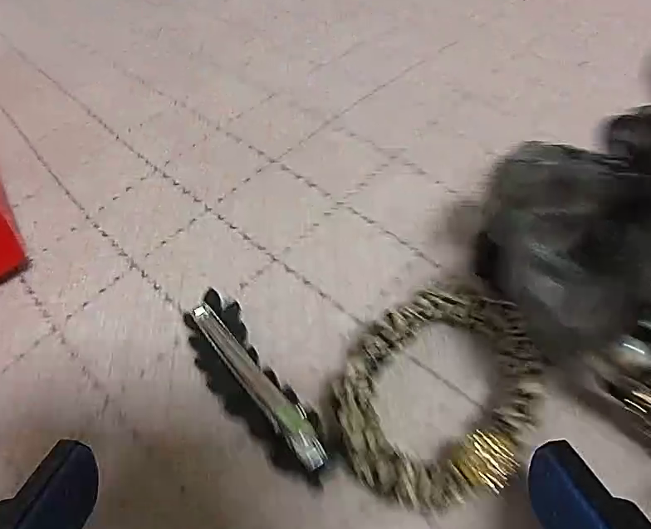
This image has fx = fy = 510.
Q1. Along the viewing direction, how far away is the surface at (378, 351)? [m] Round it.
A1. roughly 0.14m

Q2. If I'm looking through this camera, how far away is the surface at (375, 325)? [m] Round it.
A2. roughly 0.14m

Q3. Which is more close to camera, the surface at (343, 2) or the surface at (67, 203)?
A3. the surface at (67, 203)

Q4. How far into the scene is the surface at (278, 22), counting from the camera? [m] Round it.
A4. roughly 0.30m

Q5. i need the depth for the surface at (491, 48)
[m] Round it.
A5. roughly 0.27m

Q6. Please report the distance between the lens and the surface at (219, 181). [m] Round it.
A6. roughly 0.19m

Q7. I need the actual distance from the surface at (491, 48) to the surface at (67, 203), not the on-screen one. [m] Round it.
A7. roughly 0.24m

